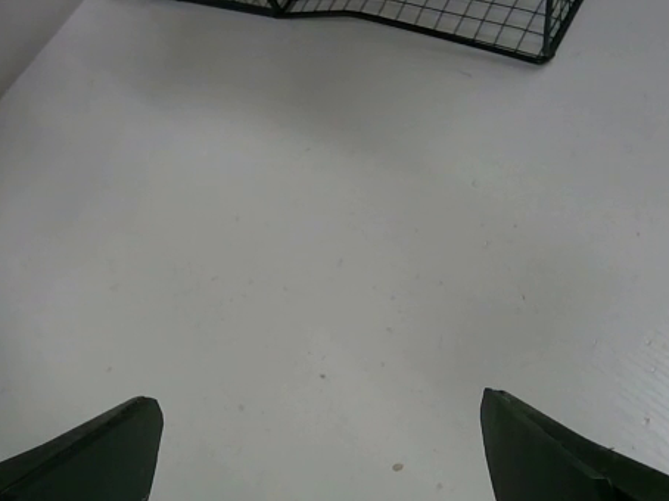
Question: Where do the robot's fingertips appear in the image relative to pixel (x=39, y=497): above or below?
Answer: Above

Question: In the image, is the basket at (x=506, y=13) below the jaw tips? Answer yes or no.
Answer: No

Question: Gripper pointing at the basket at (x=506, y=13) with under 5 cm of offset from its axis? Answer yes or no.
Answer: No

